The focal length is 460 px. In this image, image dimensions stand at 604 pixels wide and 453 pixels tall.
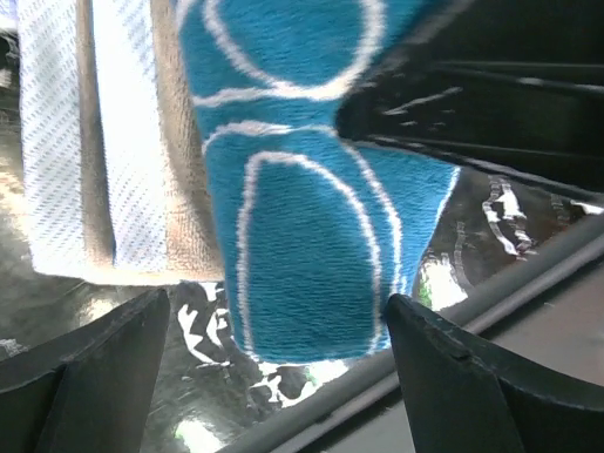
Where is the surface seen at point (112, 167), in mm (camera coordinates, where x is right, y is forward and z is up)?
(-60, 143, 19)

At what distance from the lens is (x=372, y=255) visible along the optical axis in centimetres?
14.3

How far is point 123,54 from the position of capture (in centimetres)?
13.6

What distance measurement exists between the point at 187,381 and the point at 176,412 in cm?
1.8

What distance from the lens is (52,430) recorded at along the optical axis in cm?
7.2

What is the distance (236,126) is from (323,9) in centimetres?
3.8

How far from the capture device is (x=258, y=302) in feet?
0.481

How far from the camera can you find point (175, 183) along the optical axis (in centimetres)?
14.8

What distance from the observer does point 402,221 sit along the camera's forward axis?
143mm

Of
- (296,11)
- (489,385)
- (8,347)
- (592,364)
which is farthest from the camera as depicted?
(592,364)

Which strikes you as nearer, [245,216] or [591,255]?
[245,216]

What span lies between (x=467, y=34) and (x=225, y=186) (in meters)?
0.075

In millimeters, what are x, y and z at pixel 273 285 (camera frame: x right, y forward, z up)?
(-9, 145, -19)

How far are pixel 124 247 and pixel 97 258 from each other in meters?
0.011

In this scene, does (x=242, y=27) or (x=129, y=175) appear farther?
(x=129, y=175)

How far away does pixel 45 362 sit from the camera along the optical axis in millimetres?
82

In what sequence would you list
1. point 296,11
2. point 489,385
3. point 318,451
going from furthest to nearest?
point 318,451 → point 296,11 → point 489,385

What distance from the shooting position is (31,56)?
13.3cm

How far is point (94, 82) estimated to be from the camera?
139 mm

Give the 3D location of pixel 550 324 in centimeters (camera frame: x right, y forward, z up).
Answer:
(16.2, 30.1, -6.4)

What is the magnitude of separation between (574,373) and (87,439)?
0.340 m

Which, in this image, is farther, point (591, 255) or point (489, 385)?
point (591, 255)

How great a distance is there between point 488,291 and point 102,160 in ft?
0.745
